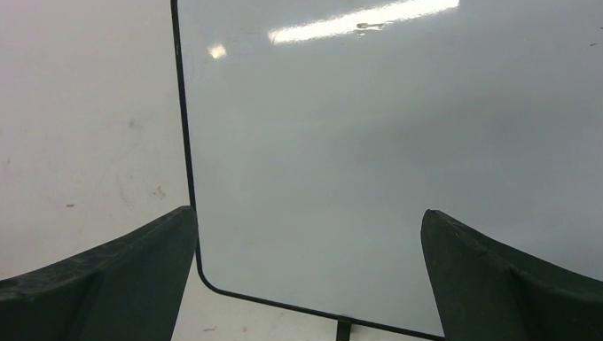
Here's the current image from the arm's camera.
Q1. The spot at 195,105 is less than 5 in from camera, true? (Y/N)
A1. N

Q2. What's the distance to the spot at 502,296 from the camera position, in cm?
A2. Close to 8.3 cm.

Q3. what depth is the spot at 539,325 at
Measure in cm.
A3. 6.9 cm from the camera.

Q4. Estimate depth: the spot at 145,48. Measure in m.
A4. The depth is 0.507 m.

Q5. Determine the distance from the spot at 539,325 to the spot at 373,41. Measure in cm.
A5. 23.6 cm or so.

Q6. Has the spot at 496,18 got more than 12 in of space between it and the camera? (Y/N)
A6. N

